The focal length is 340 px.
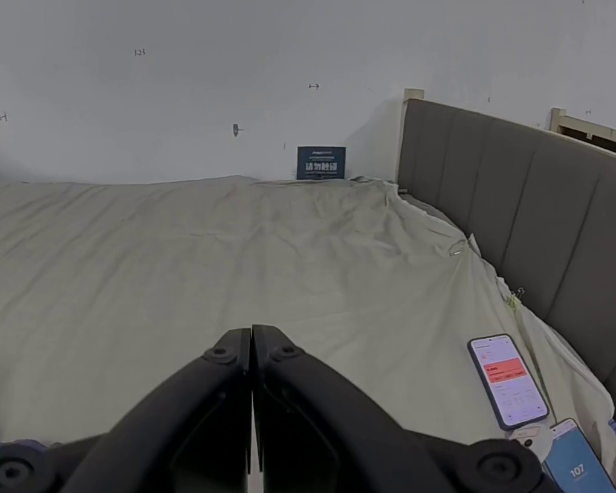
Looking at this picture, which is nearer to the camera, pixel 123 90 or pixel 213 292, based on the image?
pixel 213 292

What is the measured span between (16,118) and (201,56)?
80.2 centimetres

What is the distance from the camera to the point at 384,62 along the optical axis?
1076 millimetres

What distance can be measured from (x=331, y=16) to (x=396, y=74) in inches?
12.18

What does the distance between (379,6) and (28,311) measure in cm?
131.0

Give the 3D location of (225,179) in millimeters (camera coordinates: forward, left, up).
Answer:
(1151, 285, 228)

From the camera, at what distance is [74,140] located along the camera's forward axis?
3.361ft

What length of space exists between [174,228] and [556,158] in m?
0.813

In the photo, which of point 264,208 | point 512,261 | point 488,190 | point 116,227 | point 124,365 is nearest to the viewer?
point 124,365

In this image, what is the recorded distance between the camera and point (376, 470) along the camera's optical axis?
0.054 m

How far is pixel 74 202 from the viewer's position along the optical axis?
34.07 inches

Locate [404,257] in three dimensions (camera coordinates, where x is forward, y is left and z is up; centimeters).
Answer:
(70.8, -20.2, -2.8)

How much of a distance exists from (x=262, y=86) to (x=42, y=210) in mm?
817

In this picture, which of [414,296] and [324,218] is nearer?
[414,296]

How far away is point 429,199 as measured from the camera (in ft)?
3.059

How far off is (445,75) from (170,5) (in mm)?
1029

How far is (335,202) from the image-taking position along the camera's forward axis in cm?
98.7

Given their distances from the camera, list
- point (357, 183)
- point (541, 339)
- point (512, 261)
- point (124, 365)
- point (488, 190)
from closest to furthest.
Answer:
1. point (124, 365)
2. point (541, 339)
3. point (512, 261)
4. point (488, 190)
5. point (357, 183)

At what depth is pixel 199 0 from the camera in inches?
34.59

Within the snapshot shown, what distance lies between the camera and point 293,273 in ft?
2.161

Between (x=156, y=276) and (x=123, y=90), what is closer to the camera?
(x=156, y=276)

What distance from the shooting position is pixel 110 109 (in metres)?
1.001

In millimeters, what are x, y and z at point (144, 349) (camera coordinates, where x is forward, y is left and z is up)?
(457, 233, -160)
